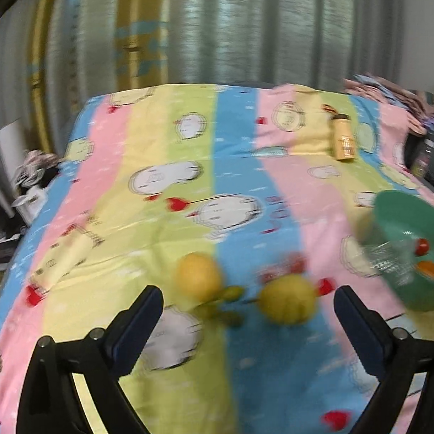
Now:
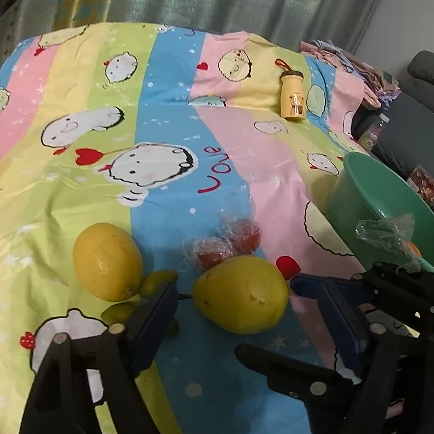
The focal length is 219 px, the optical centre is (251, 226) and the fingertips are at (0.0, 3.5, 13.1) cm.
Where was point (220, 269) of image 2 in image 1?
[274, 281]
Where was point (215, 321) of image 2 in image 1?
[266, 317]
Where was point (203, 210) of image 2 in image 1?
[267, 245]
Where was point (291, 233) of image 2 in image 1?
[331, 261]
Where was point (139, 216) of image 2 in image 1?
[222, 249]
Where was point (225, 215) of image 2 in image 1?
[282, 249]
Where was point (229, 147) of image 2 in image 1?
[287, 195]
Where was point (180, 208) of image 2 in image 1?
[250, 243]
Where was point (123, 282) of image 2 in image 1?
[212, 288]
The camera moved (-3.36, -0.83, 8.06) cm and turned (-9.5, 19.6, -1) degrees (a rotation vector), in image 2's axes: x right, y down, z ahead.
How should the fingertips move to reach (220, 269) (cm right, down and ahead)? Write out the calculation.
Match in image 1: (274, 281)
Lens distortion: small
Without the rotation = (274, 281) rotated by (9.5, -19.6, 1) degrees = (198, 244)
Disparity in y = 244 − 269 = -25 px
Pixels from centre = 244 − 226 = 18 px
Depth = (focal length × move down − pixels from centre × move ahead) / disparity = (219 × (-0.83) − 18 × 8.06) / (-25) = (-181.77 − 145.08) / (-25) = -326.85 / (-25) = 13.1 cm
Right of the camera = (x − centre x) × depth / focal length = (220 − 251) × 13.1 / 219 = -1.9 cm
Down from the camera = (y − centre y) × depth / focal length = (269 − 226) × 13.1 / 219 = 2.6 cm
Offset = (right, down, depth) − fingertips = (-1.9, 2.6, 13.1) − (0.0, 3.5, 13.1) = (-1.9, -0.9, 0.0) cm
Between the fingers? yes
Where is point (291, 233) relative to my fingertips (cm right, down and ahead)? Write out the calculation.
Match in image 1: (331, 261)
Lens distortion: too large to triangulate
Depth ≈ 22.4 cm
Right of the camera = (x − centre x) × depth / focal length = (291 − 251) × 22.4 / 219 = 4.1 cm
Down from the camera = (y − centre y) × depth / focal length = (233 − 226) × 22.4 / 219 = 0.7 cm
Offset = (right, down, depth) − fingertips = (4.1, 0.7, 22.4) − (0.0, 3.5, 13.1) = (4.1, -2.8, 9.3) cm
Between the fingers? no
